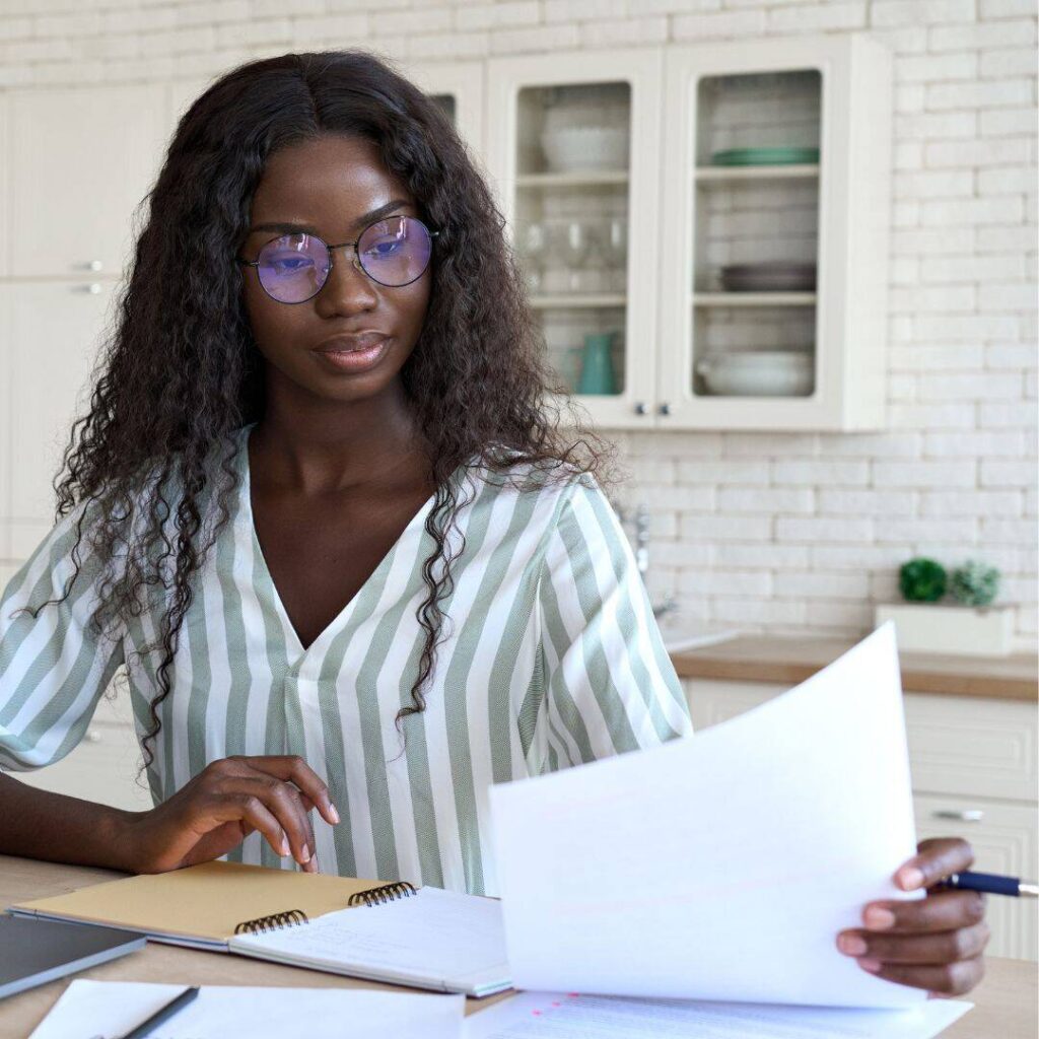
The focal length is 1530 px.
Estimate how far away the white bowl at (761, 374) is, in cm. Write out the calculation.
Edges: (695, 374), (814, 374)
Actual size ≈ 28.2 cm
Apparent size = 814 - 695 = 119 px
Depth = focal length * actual size / apparent size = 1530 * 28.2 / 119 = 362.6 cm
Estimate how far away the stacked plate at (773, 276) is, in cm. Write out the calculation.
Edges: (719, 277), (816, 275)
Actual size ≈ 23.3 cm
Apparent size = sqrt((816 - 719)^2 + (277 - 275)^2) = 97 px
Depth = focal length * actual size / apparent size = 1530 * 23.3 / 97 = 367.5 cm
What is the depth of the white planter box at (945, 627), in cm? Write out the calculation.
Edges: (875, 625), (1015, 630)
Actual size ≈ 33.0 cm
Apparent size = sqrt((1015 - 875)^2 + (630 - 625)^2) = 140 px
Depth = focal length * actual size / apparent size = 1530 * 33.0 / 140 = 360.6 cm
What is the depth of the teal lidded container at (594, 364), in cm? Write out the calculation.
Edges: (596, 333), (596, 395)
Actual size ≈ 15.5 cm
Apparent size = 395 - 333 = 62 px
Depth = focal length * actual size / apparent size = 1530 * 15.5 / 62 = 382.5 cm
